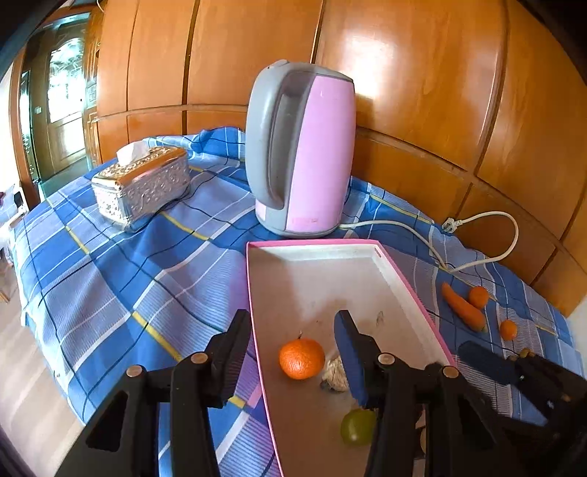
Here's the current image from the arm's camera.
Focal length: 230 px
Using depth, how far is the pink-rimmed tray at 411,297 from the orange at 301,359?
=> 159 millimeters
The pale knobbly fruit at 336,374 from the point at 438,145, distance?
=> 452 millimeters
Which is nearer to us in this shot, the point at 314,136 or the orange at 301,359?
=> The orange at 301,359
